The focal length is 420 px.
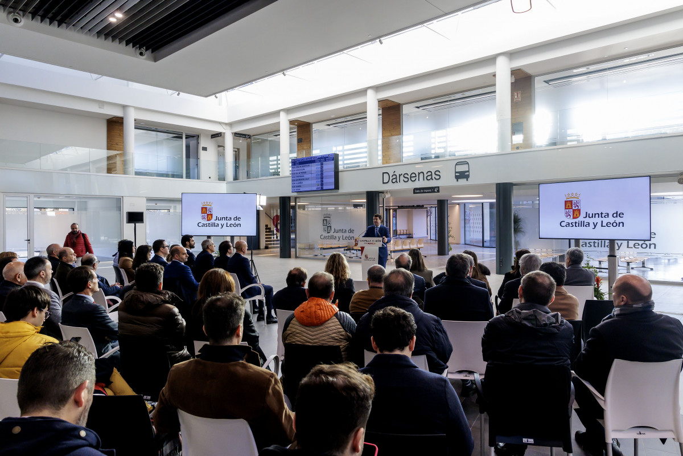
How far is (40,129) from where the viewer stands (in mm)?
15414

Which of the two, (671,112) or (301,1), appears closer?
(301,1)

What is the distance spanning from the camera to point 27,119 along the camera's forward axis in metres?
15.1

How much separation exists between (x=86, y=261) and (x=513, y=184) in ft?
33.2

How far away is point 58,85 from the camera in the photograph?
1463 centimetres

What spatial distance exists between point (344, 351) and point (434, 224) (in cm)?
2487

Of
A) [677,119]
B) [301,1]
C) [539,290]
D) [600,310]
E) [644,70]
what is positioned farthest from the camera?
[644,70]

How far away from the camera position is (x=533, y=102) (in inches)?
496

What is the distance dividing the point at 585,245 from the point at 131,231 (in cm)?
1467

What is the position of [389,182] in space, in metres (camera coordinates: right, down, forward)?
(1.58, -1.50, 13.73)

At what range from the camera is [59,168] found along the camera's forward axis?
1390 centimetres

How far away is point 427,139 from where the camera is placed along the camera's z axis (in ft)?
42.5

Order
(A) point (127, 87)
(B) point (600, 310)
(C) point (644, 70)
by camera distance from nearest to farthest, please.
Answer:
(B) point (600, 310)
(C) point (644, 70)
(A) point (127, 87)

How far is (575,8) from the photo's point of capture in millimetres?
10602

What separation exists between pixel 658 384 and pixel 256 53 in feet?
21.9

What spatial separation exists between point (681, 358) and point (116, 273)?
7.32 metres

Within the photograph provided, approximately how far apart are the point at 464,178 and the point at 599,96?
175 inches

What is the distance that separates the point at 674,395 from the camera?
2.26 metres

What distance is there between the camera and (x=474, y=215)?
23.3m

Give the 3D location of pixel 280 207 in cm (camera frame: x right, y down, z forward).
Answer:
(-248, -85, 1714)

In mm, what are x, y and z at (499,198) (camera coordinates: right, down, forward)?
(4307, -799, 11430)

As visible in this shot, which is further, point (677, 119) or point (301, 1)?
point (677, 119)

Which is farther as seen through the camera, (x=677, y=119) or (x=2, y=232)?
(x=2, y=232)
